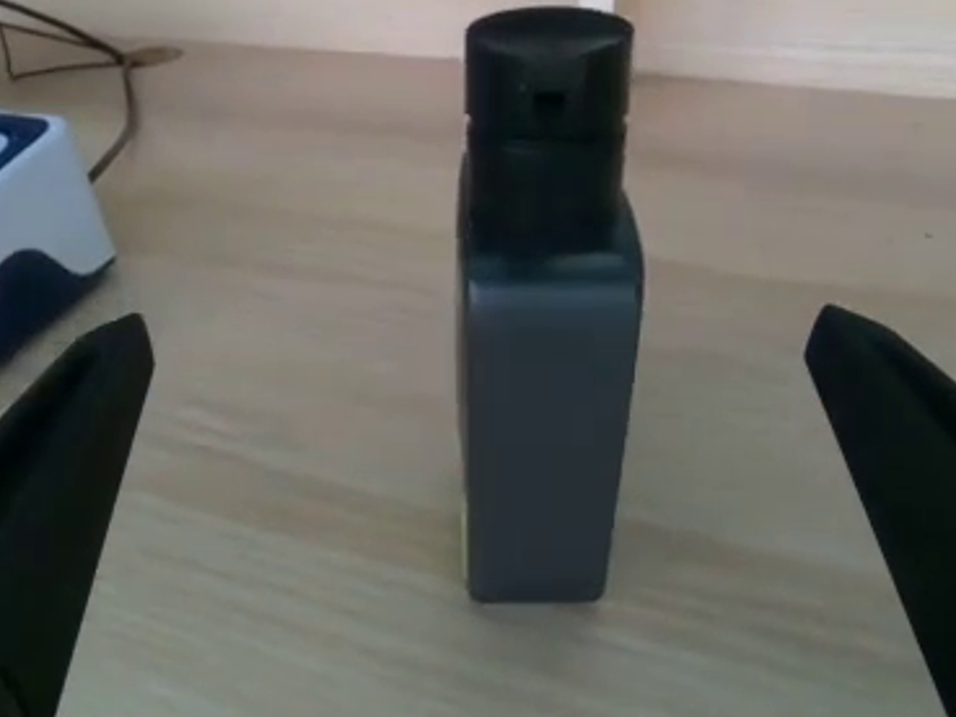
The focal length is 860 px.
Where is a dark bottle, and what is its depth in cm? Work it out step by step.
Pixel: (550, 267)
Endpoints: (459, 305), (641, 305)
Apparent size = 641 - 459 = 182 px
Actual size ≈ 3.3 cm
Depth = focal length · actual size / apparent size = 860 · 3.3 / 182 = 15.6 cm
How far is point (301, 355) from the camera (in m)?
0.324
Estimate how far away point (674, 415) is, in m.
0.285
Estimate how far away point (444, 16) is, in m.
0.563
